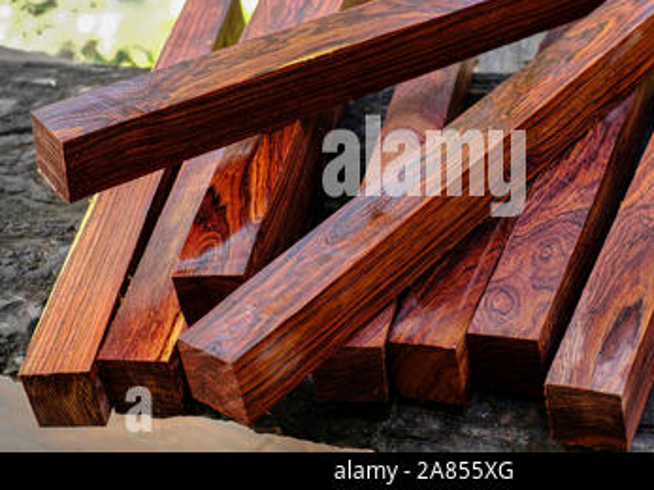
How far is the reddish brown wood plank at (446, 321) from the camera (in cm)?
78.7
